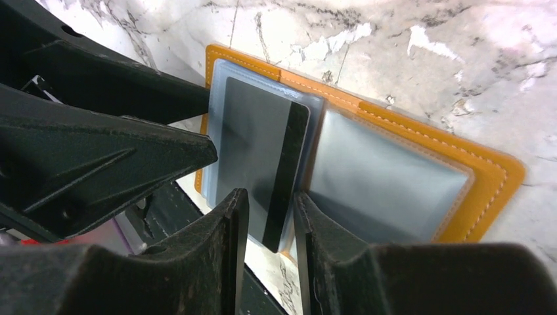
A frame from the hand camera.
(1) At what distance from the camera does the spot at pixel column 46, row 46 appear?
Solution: 136mm
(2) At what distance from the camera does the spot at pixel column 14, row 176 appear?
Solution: 112mm
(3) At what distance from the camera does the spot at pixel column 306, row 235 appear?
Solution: 87mm
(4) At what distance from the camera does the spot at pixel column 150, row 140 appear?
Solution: 120mm
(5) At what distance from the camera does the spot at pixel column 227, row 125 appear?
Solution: 164mm
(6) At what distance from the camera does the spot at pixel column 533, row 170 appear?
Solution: 88mm
